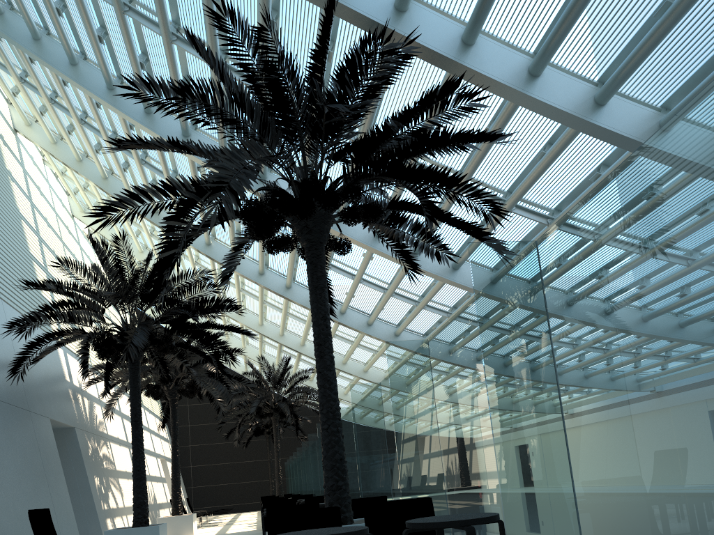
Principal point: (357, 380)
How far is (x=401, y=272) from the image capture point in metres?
15.1

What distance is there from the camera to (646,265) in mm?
3136

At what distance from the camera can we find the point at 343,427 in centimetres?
1245

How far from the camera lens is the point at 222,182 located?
5847 mm

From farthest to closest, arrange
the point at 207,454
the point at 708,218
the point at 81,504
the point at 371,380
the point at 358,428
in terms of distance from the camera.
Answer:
the point at 207,454, the point at 371,380, the point at 81,504, the point at 358,428, the point at 708,218

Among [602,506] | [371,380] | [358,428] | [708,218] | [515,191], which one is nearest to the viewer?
[708,218]

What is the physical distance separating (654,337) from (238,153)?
451 centimetres

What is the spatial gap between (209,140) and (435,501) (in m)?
10.4

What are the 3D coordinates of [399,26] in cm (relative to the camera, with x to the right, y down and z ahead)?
(55, -451, 774)

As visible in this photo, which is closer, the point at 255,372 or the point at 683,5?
the point at 683,5

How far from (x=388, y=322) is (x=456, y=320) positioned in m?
14.0

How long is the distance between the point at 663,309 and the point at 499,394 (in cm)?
125

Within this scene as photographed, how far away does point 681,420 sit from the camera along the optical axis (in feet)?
9.68

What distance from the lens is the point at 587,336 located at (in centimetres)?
372

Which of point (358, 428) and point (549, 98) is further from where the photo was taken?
point (358, 428)

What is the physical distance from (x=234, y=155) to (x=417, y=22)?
3.56 m

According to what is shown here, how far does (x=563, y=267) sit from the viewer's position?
396cm

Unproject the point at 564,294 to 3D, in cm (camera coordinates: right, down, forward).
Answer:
(135, -56, 396)

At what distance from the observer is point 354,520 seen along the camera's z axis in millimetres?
7509

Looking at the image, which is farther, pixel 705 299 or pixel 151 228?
pixel 151 228

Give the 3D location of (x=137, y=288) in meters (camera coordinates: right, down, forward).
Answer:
(-4.54, -1.91, 12.56)

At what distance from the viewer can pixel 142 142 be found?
7153mm

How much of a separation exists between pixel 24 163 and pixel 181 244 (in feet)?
52.9
